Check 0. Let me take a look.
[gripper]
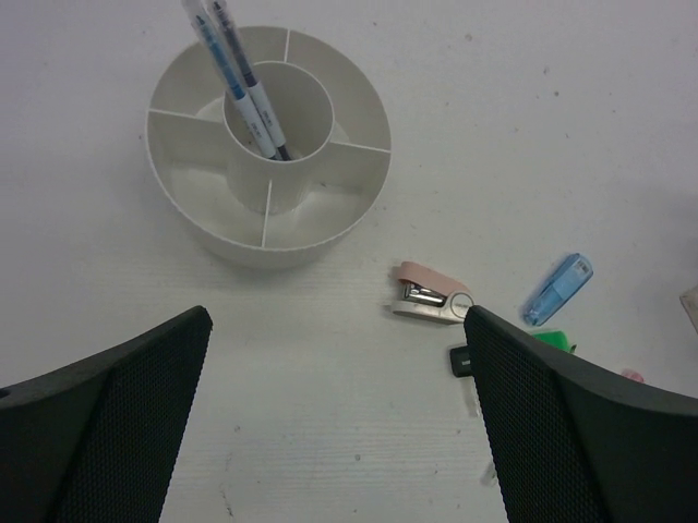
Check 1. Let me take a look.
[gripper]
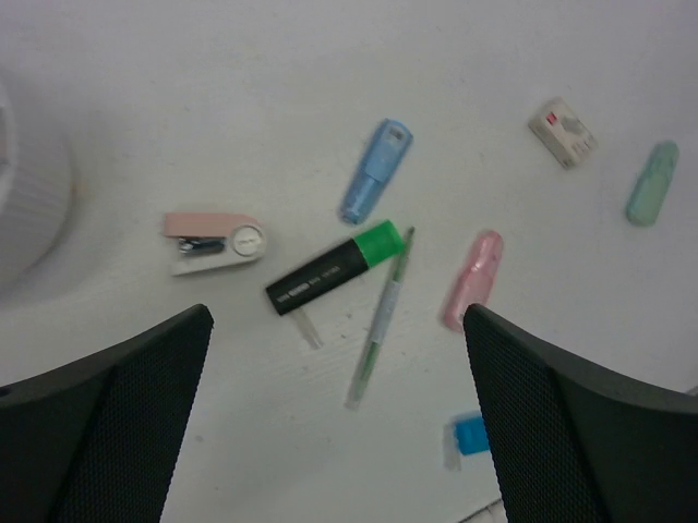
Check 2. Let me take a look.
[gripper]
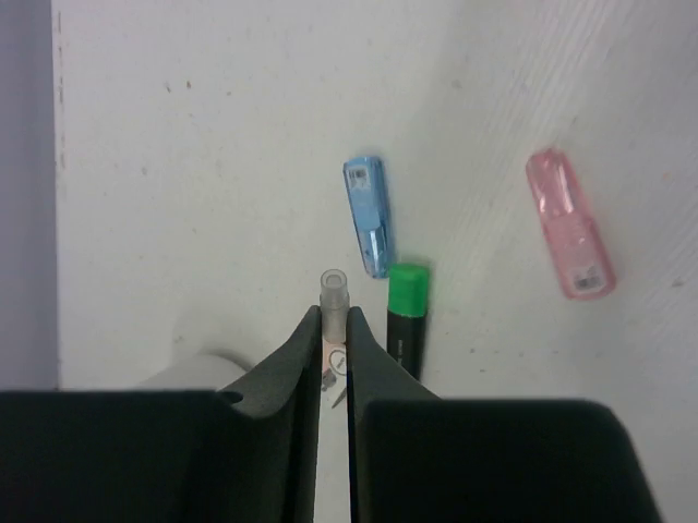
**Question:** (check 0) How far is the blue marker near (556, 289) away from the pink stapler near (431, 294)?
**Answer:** They're about 12.6cm apart.

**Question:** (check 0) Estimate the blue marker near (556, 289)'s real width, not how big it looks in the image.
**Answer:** That'd be about 2.5cm.

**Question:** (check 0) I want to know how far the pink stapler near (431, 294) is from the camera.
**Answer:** Somewhere near 33.6cm.

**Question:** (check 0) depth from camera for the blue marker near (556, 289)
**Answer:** 37.6cm from the camera.

